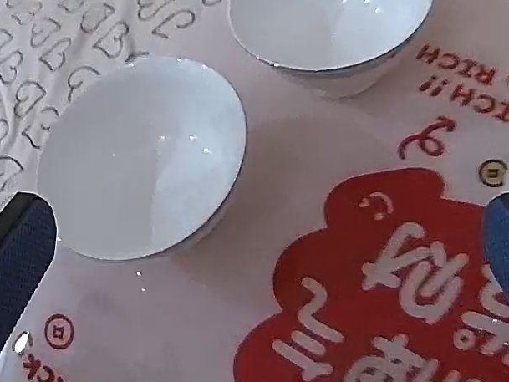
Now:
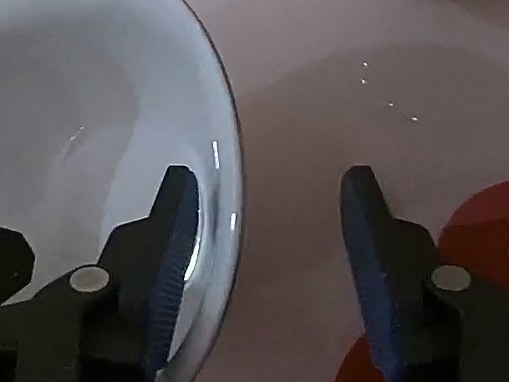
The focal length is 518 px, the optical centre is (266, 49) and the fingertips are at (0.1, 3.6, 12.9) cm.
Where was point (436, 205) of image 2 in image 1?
[322, 187]
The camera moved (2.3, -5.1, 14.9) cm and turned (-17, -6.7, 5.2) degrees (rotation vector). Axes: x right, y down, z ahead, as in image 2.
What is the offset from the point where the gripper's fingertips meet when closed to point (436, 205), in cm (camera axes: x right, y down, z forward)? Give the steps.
Same point in image 1: (322, 187)
Lens distortion: noticeable, but triangulation still works here
Corrected for the turn = (322, 187) rotated by (17, 6.7, -5.2) degrees = (387, 23)
Shift in y = 23 - 205 = -182 px
Pixels from centre = 23 - 49 = -26 px
Depth = (focal length * move down - pixels from centre * move ahead) / shift = (518 * (-5.1) - (-26) * 14.9) / (-182) = (-2641.8 - (-387.4)) / (-182) = -2254.4 / (-182) = 12.4 cm
Right of the camera ≈ 4.4 cm
Down from the camera ≈ 4.0 cm
Offset = (right, down, depth) - fingertips = (4.4, 4.0, 12.4) - (0.1, 3.6, 12.9) = (4.3, 0.4, -0.5) cm
Between the fingers? maybe
